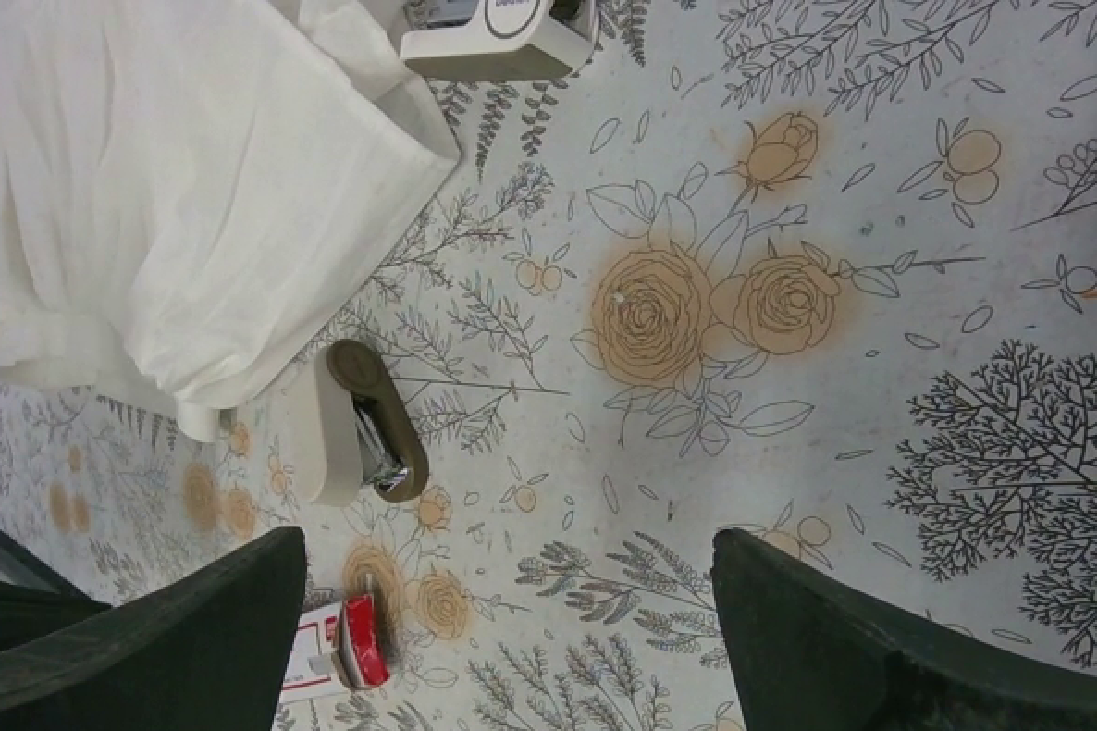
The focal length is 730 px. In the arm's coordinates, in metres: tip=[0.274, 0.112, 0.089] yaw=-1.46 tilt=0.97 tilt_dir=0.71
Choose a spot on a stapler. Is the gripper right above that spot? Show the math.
Stapler: pixel (465, 37)
Going straight down, the gripper lands at: (692, 487)
Error right in the picture ≈ -0.063 m
Error up in the picture ≈ 0.134 m
Picture right, in the arm's axes = (cos(yaw), sin(yaw)) = (cos(-1.46), sin(-1.46)) = (0.111, -0.994)
Picture up, in the arm's axes = (-sin(yaw), cos(yaw)) = (0.994, 0.111)
Move = error right × picture right + error up × picture up = -0.063 × (0.111, -0.994) + 0.134 × (0.994, 0.111) = (0.126, 0.077) m
New position = tip + move = (0.274, 0.112) + (0.126, 0.077) = (0.400, 0.189) m
Distance to move = √(0.126² + 0.077²) = 0.148 m
Lined up (within 0.02 m)? 0.148 ≥ 0.02, so no
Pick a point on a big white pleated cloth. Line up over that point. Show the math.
Big white pleated cloth: pixel (182, 176)
Going straight down, the gripper lands at: (692, 487)
Error right in the picture ≈ -0.214 m
Error up in the picture ≈ 0.115 m
Picture right, in the arm's axes = (cos(yaw), sin(yaw)) = (cos(-1.46), sin(-1.46)) = (0.111, -0.994)
Picture up, in the arm's axes = (-sin(yaw), cos(yaw)) = (0.994, 0.111)
Move = error right × picture right + error up × picture up = -0.214 × (0.111, -0.994) + 0.115 × (0.994, 0.111) = (0.091, 0.225) m
New position = tip + move = (0.274, 0.112) + (0.091, 0.225) = (0.365, 0.337) m
Distance to move = √(0.091² + 0.225²) = 0.243 m
Lined up to begin with (within 0.02 m)? 0.243 ≥ 0.02, so no
